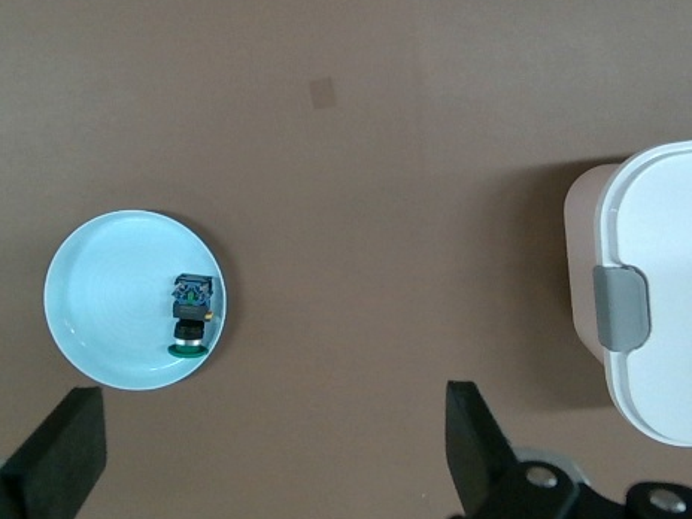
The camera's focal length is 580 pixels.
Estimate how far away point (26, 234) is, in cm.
59.4
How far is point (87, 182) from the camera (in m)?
0.590
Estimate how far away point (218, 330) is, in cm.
57.5
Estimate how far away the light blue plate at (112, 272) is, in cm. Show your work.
True span ≈ 18.3 cm
Edges: (45, 300), (225, 300)
Span in pixels = 225 − 45 = 180 px
Depth = focal length × true span / span in pixels = 580 × 18.3 / 180 = 59.0 cm
